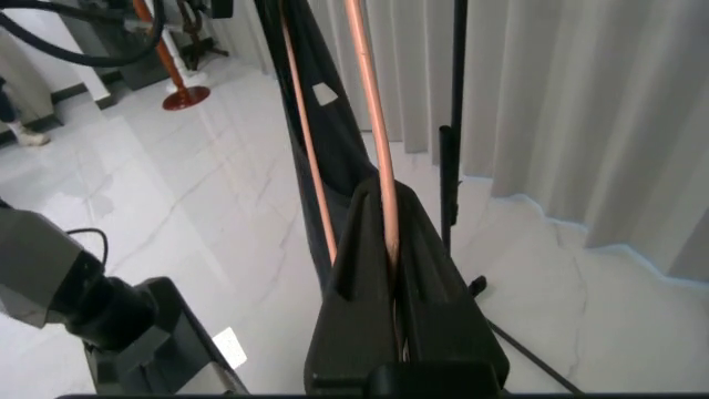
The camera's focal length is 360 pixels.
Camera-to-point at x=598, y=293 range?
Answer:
Its depth is about 120 centimeters.
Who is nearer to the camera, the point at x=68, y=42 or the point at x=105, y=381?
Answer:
The closer one is the point at x=105, y=381.
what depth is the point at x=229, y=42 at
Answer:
Estimated at 366 centimeters.
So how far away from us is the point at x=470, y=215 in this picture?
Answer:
It's 157 centimeters away.
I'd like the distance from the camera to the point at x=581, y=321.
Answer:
Close to 114 centimeters.
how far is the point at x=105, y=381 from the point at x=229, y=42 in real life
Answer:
Close to 380 centimeters.
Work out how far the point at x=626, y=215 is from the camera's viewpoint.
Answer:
120 centimeters, roughly.
